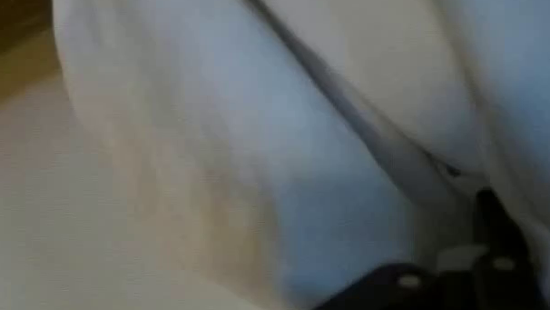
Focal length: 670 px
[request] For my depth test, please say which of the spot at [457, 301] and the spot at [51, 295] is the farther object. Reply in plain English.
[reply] Out of the spot at [457, 301] and the spot at [51, 295], the one further from the camera is the spot at [51, 295].
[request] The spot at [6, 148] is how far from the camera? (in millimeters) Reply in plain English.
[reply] Relative to the camera, the spot at [6, 148] sits at a depth of 503 millimetres.
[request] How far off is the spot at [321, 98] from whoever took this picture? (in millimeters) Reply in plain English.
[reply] The photo places the spot at [321, 98] at a depth of 163 millimetres.
